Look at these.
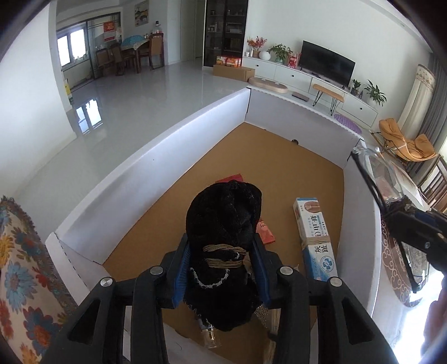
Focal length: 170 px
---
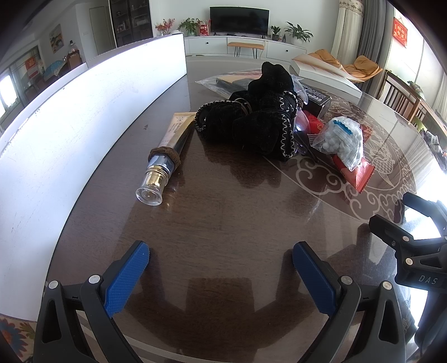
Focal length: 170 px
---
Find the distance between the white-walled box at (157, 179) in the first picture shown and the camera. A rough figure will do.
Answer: 0.24 meters
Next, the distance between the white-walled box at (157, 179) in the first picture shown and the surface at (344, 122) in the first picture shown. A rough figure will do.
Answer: 2.66 meters
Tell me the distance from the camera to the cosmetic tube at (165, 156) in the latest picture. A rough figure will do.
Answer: 0.13 meters
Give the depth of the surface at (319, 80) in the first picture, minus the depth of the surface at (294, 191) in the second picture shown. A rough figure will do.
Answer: 1.73 meters
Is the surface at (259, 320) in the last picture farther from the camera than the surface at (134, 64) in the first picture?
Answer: no
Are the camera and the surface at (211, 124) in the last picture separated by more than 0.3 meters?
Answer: no
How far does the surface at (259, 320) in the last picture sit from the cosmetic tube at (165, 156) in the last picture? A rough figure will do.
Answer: 0.14 meters
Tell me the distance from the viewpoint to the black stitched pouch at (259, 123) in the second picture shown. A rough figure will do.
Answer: 0.13 meters
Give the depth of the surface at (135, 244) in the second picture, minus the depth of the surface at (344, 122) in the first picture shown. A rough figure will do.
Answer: -1.72 meters
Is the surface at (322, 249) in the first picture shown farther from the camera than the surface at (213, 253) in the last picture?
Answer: yes
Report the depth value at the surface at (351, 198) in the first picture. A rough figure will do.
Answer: 0.26 meters
